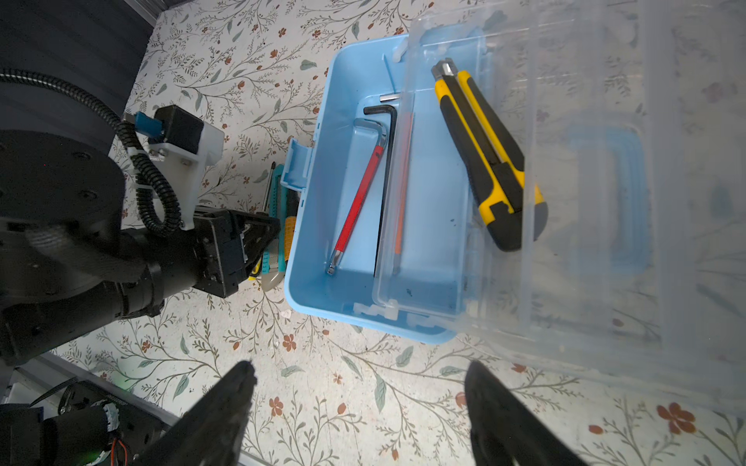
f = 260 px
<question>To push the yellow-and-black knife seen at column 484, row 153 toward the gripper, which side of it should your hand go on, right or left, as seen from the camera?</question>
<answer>Right</answer>
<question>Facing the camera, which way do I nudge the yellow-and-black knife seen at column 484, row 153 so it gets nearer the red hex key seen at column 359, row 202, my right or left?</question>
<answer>Right</answer>
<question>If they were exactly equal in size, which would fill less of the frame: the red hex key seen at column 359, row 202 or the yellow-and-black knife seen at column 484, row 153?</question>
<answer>The red hex key</answer>
